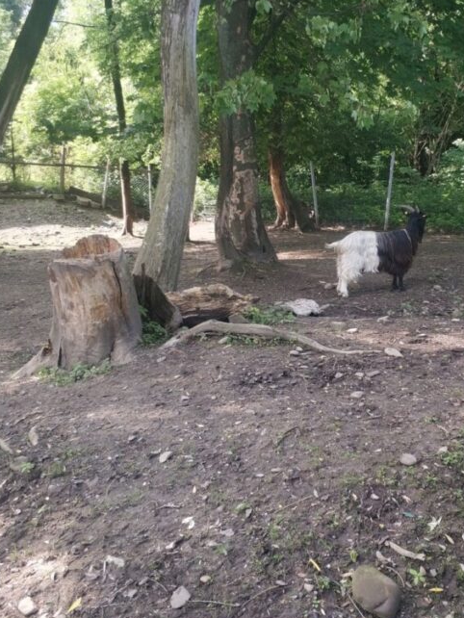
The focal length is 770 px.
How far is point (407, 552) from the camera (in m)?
2.934
